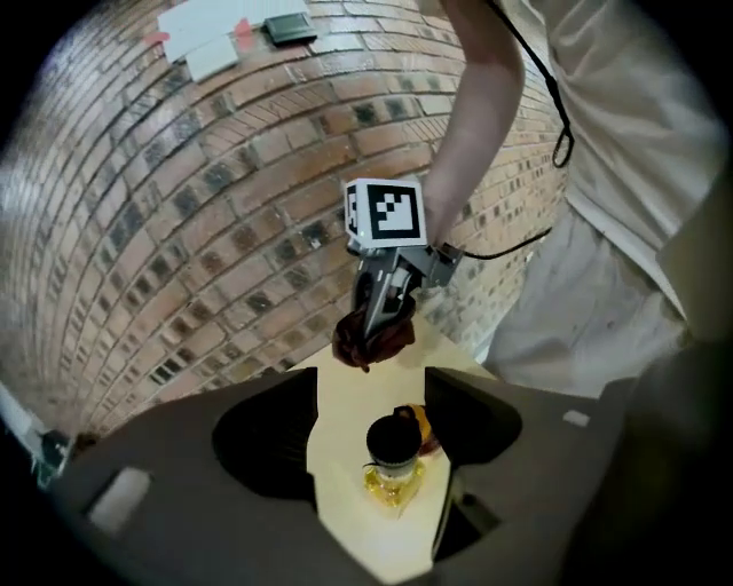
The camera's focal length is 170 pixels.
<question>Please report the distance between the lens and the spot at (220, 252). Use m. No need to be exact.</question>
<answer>0.26</answer>
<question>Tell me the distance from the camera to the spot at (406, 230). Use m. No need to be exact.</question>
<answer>0.15</answer>
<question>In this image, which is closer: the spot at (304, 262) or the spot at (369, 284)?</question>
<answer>spot at (369, 284)</answer>
